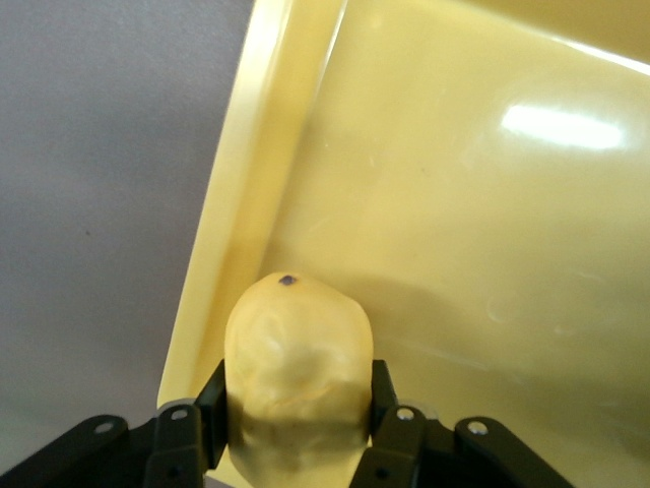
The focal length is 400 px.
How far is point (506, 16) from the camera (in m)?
0.152
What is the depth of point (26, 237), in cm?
22.4
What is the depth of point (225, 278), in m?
0.192
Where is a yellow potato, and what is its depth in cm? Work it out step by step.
Position in the image: (296, 365)
Edge pixels: (225, 379), (371, 379)
Size in pixels = 371 − 225 = 146 px
Actual size ≈ 5.0 cm
Depth = focal length × actual size / size in pixels = 400 × 5.0 / 146 = 13.7 cm
